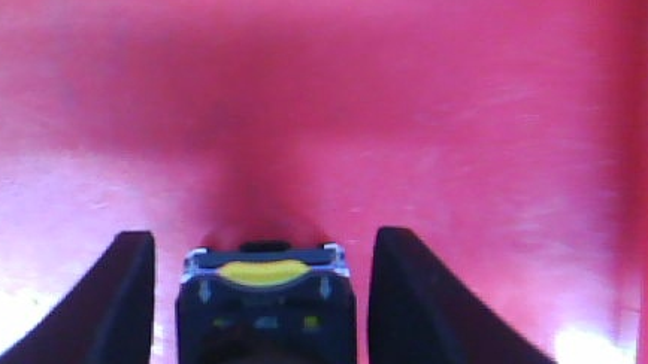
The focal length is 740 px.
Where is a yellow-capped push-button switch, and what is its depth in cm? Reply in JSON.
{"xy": [285, 270], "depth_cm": 12.6}
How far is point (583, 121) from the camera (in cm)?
16.2
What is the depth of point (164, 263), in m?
0.166
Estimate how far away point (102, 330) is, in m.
0.085
